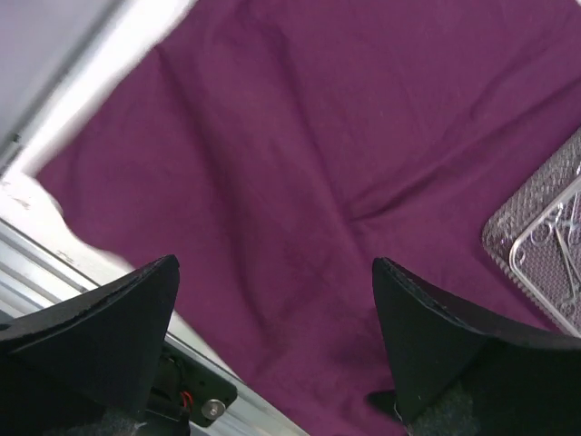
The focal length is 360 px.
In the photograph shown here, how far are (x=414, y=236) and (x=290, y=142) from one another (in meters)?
0.183

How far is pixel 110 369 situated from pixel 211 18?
1.103 feet

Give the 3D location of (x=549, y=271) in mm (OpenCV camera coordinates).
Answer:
(338, 63, 457)

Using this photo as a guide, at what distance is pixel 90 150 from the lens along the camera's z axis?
36.2cm

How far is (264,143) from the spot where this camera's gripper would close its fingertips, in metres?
0.247

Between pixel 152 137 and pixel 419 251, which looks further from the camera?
pixel 419 251

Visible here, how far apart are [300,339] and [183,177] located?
240mm

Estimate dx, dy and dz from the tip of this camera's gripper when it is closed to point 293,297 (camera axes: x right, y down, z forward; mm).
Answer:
(11, 73, 277)

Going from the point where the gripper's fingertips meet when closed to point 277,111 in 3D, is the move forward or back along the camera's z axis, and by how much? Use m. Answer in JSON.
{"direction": "forward", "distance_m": 0.212}

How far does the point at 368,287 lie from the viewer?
429 millimetres

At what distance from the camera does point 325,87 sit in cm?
36.1

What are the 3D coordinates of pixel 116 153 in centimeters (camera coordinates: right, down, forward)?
(-17.7, -7.0, 36.6)

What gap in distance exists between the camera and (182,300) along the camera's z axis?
0.410 metres

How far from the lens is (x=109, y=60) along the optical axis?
34.1 cm

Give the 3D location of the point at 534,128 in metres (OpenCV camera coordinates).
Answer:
(0.280, -0.107, 0.402)

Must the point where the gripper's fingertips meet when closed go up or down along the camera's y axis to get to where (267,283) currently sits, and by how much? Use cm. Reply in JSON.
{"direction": "down", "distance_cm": 5.5}

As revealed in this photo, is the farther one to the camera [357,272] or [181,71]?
[357,272]

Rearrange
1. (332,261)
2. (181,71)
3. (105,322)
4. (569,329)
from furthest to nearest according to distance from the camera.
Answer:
1. (569,329)
2. (332,261)
3. (181,71)
4. (105,322)

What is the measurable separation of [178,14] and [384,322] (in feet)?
1.114

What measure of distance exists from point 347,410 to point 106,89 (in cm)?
48.3

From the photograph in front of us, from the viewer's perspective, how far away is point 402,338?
11.1 cm

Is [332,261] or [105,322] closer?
[105,322]

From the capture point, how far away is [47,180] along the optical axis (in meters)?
0.365

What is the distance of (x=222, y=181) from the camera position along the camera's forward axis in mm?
383

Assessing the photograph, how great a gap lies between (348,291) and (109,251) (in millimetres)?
276

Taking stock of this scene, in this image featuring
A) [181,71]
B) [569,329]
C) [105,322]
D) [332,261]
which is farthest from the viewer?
[569,329]

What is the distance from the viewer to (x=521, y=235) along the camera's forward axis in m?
0.411
